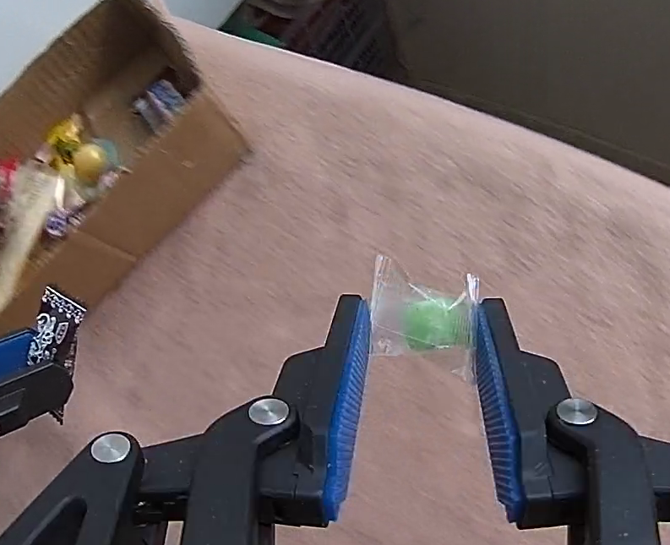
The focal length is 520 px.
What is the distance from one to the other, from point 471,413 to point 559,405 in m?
0.13

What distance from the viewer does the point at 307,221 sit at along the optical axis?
256 millimetres

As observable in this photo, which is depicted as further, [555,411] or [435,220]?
[435,220]

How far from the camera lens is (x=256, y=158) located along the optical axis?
0.28 meters

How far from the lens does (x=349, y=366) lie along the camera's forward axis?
0.321ft

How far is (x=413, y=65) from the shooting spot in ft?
3.03

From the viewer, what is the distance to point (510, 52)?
72.3 cm

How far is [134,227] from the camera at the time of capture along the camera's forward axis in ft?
0.87

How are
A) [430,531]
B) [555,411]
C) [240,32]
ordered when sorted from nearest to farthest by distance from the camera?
[555,411] → [430,531] → [240,32]

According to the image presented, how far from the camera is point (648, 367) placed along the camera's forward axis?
0.19 m

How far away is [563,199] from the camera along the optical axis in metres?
0.22

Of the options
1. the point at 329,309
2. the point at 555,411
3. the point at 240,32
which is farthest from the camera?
the point at 240,32

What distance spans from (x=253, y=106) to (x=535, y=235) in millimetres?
179

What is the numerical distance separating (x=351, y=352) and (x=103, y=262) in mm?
209

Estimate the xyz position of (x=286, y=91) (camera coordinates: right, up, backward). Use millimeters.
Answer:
(-30, 105, -296)

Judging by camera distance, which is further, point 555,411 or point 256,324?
point 256,324

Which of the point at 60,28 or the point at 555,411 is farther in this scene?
the point at 60,28

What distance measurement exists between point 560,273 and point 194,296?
0.18m

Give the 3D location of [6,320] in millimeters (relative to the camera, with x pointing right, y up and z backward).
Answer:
(-176, -33, -240)

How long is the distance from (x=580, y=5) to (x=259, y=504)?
68.1 cm

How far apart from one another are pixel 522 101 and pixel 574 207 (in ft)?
2.28

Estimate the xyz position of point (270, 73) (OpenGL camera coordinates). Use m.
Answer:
(-0.042, 0.121, -0.306)

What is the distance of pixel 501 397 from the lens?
8.8 cm
